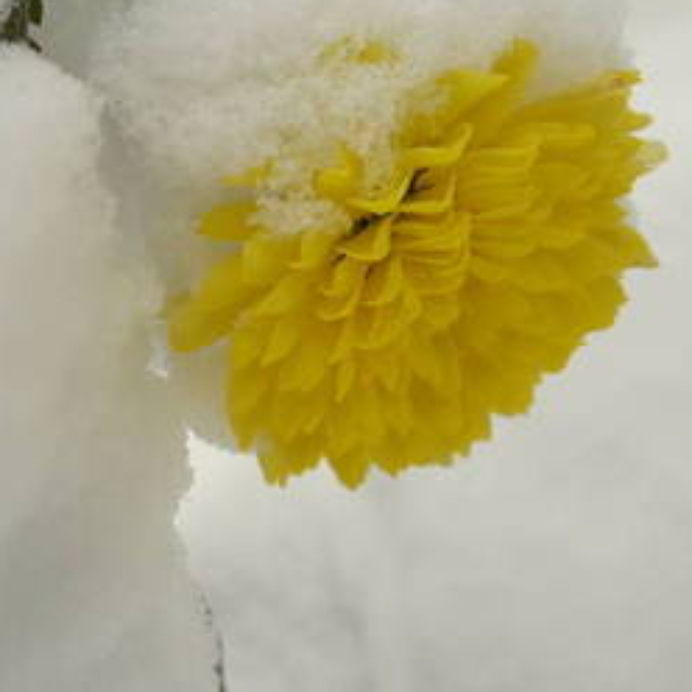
Q1. What distance separates the yellow chrysanthemum from the camera? [millimeters] Number only.
A1. 232

Q2. How far is it from the yellow chrysanthemum at column 428, row 277 over to the spot at pixel column 604, row 23? [millimeters] Number only.
A2. 34

Q3. Could you estimate how far the spot at pixel column 604, row 23 is from the camera? [millimeters] Number only.
A3. 231

Q4. Tell me the distance from the viewpoint to the spot at pixel column 573, row 126. [millimeters] Number only.
A4. 227

Q5. Depth estimate for the spot at pixel column 54, row 177, please. [millimeters] Number only.
A5. 216

Q6. Would the spot at pixel column 394, row 339 be more than 500 millimetres from the camera in this shot?
A6. no

Q7. What is the true 3D distance from the spot at pixel column 394, row 339 to the spot at pixel column 54, row 177? [millimeters] Number only.
A7. 43

